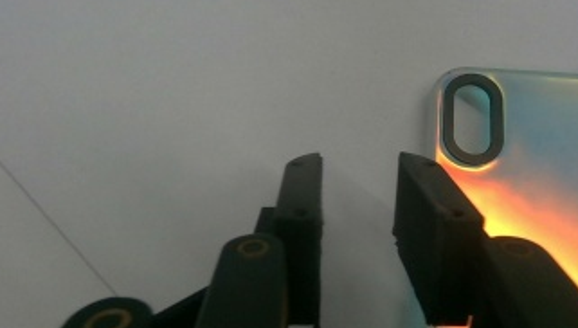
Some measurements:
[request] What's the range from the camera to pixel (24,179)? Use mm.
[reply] 155 mm
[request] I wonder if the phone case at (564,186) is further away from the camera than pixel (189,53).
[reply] no
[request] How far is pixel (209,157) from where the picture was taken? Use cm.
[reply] 14.7 cm
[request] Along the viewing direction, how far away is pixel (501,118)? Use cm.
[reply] 13.3 cm
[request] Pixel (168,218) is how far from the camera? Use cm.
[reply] 14.3 cm
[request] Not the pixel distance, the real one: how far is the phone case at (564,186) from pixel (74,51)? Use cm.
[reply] 19.3 cm
